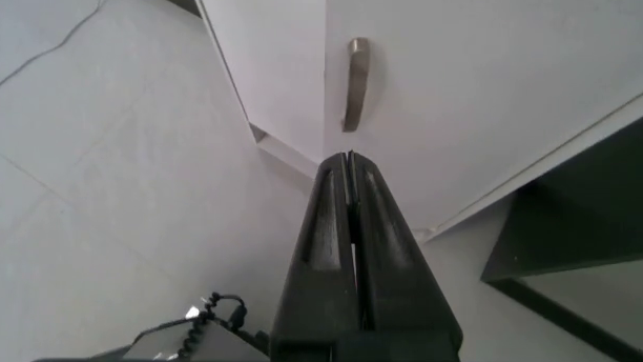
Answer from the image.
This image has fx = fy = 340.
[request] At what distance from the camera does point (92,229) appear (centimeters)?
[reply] 91.1 centimeters
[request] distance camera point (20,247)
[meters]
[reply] 0.904 meters
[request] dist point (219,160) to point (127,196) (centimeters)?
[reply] 26.3 centimeters
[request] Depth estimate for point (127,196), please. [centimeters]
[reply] 93.1 centimeters
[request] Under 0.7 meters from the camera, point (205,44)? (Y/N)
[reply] N
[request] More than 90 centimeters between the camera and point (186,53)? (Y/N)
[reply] Y
